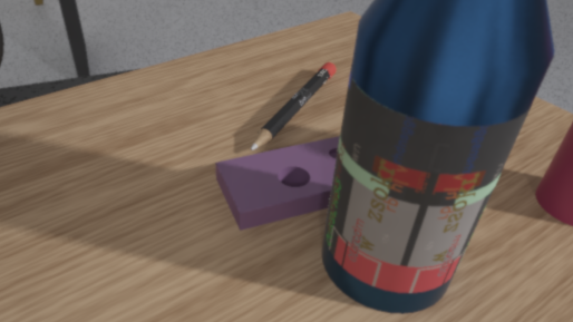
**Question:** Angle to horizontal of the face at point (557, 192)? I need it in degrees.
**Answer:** 90°

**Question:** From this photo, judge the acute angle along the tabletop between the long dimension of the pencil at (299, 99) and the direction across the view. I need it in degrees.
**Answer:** 63°

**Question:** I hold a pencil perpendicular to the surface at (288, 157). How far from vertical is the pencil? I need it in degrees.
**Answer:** 0°

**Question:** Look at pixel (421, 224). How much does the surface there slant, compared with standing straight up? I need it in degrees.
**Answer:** 0°

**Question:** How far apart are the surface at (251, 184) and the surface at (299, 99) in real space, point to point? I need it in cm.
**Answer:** 9.4 centimetres

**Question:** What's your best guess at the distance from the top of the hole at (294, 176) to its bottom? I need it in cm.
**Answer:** 1.1 centimetres

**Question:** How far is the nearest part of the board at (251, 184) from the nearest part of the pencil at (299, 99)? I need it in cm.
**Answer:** 1.2 centimetres

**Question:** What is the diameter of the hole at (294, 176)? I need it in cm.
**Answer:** 1.7 centimetres

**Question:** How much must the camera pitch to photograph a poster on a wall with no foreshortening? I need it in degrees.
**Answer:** 38°

